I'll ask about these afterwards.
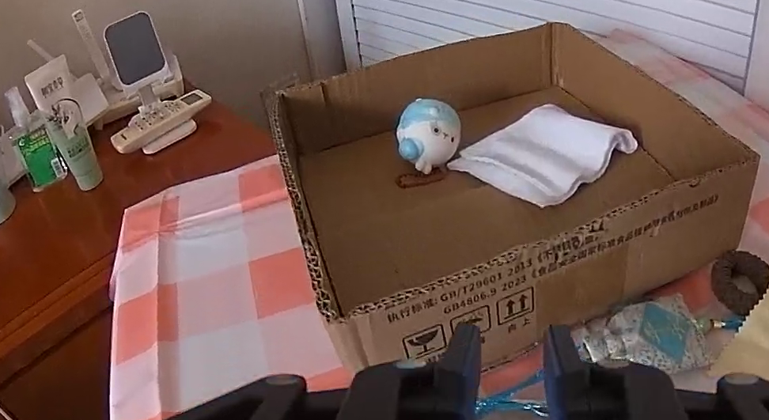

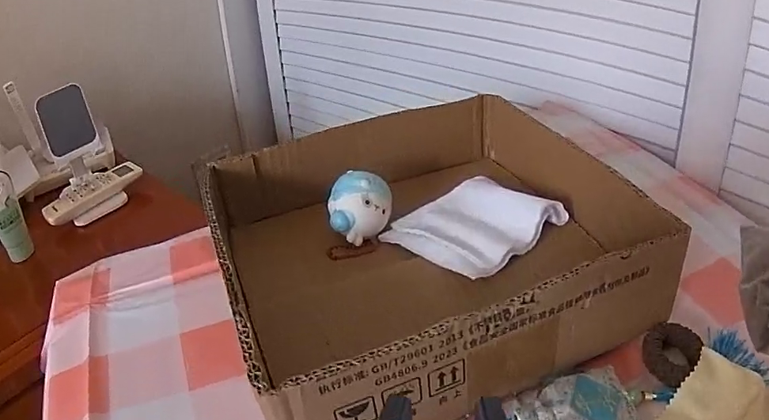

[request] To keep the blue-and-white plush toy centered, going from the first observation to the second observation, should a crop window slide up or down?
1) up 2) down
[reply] 2
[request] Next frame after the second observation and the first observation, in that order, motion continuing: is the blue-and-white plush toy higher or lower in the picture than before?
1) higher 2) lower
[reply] 1
